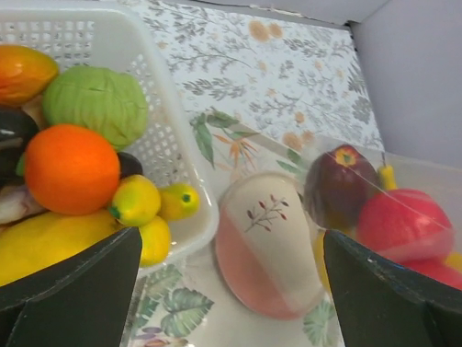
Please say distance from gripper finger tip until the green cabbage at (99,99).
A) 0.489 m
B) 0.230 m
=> B
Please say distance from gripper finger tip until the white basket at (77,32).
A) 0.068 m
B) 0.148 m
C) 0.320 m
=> C
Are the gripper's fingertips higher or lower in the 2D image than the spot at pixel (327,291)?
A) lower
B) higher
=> B
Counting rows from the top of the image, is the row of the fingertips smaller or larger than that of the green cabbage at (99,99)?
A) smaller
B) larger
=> B
